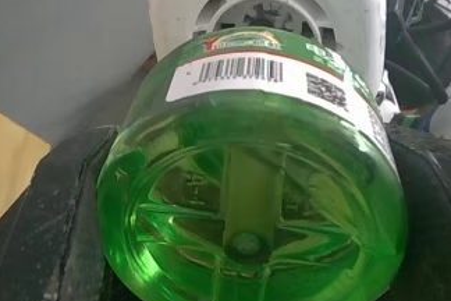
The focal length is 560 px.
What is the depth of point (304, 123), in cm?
7.0
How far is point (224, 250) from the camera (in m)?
0.08
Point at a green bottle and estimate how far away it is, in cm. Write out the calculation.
Pixel: (251, 202)
Opposite edges: (99, 183), (398, 183)
Size in the image = 398 - 99 = 299 px
Actual size: about 4.0 cm
Distance from the camera = focal length * actual size / size in the image = 560 * 4.0 / 299 = 7.5 cm
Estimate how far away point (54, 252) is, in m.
0.06
